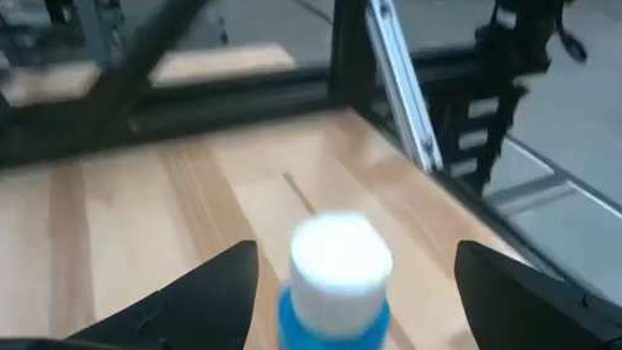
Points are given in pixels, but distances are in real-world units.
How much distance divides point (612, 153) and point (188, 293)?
7.747 feet

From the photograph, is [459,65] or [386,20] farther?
[459,65]

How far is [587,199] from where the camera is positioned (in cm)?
159.3

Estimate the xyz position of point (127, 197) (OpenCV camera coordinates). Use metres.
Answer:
(-0.120, 0.015, 0.266)

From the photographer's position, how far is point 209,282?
7.6cm

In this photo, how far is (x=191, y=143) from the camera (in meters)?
0.322

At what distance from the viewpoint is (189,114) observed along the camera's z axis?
1.070 feet

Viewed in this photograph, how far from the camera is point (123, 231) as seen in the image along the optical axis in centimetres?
24.2

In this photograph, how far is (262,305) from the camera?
203mm

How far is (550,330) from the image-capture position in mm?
67

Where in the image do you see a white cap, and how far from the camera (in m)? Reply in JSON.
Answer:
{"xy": [340, 258], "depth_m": 0.101}

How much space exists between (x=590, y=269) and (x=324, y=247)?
1.543m

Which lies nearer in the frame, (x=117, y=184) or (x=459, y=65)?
(x=117, y=184)

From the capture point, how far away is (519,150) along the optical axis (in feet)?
6.156

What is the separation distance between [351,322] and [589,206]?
1830mm

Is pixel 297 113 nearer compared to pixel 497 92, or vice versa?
pixel 297 113

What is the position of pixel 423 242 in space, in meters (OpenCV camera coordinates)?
(0.070, 0.042, 0.244)

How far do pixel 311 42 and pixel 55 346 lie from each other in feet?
9.918
